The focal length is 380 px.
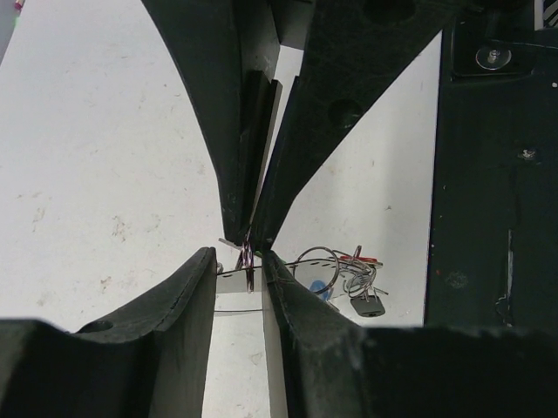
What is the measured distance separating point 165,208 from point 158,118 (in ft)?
0.425

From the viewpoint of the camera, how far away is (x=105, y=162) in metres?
0.495

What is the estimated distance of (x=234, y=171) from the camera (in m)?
0.117

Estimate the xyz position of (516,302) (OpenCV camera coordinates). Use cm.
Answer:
(19.6, 7.8, 32.4)

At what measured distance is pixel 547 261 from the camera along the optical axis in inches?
12.90

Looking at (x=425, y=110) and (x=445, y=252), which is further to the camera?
(x=425, y=110)

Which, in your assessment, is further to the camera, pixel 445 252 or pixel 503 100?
pixel 503 100

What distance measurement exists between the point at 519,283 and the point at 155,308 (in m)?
0.336

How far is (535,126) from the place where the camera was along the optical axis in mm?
362

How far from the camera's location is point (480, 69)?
388 mm

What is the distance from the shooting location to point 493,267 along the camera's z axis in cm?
33.7

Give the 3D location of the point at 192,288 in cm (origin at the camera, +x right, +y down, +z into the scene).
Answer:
(-2.4, 2.2, 10.1)

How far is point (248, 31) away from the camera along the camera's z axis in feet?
0.278

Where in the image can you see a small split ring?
(245,254)

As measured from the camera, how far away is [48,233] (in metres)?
0.485

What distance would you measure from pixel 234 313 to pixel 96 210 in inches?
9.33

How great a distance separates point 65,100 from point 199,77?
572 millimetres
